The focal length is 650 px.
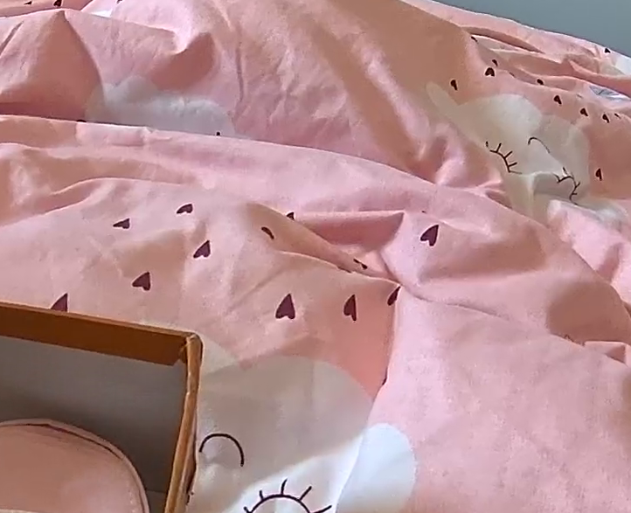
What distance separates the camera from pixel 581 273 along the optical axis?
398 mm

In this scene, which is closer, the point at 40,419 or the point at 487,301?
the point at 40,419

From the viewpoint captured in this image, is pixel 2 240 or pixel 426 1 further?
pixel 426 1

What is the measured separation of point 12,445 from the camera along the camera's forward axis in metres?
0.226

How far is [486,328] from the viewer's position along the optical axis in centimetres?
31.1

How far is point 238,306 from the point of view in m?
0.337

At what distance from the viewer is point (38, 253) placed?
0.337m

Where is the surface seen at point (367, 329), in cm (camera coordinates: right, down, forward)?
(2.8, 3.9, 35.3)

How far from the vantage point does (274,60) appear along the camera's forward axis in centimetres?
51.4

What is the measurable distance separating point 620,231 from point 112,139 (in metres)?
0.429

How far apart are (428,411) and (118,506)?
0.132m

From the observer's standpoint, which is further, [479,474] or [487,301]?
[487,301]

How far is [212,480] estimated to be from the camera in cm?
30.0

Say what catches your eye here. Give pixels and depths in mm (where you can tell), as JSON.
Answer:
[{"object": "box", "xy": [185, 410]}, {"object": "pink duvet", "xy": [412, 235], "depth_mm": 404}, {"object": "pouch", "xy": [45, 480], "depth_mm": 219}]

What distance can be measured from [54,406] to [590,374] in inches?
9.24

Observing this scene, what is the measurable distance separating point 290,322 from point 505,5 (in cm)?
166.1

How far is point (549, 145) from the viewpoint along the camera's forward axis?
23.20 inches

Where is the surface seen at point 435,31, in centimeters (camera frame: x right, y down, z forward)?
(12.4, -23.0, 62.8)
